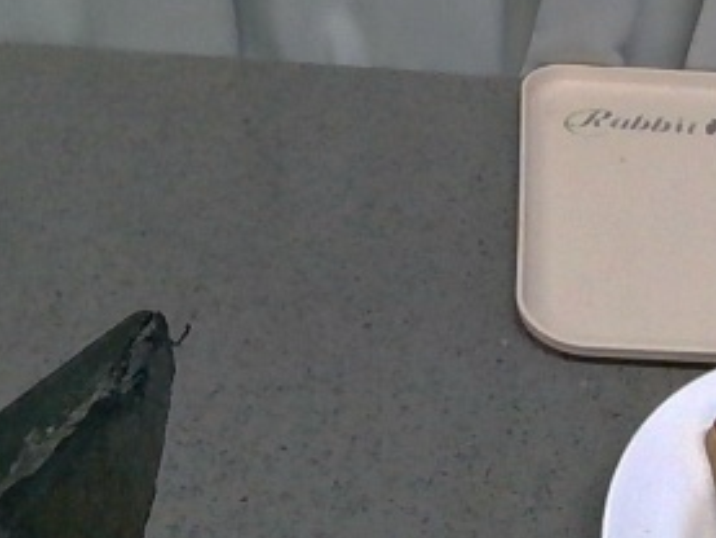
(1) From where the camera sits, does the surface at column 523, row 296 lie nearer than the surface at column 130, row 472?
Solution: no
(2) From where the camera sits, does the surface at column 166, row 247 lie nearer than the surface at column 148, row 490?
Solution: no
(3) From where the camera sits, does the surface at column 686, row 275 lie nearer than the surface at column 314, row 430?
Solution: no
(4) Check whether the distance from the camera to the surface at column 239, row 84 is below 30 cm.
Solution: no
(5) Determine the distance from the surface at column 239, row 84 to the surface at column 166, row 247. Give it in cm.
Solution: 17.3 cm
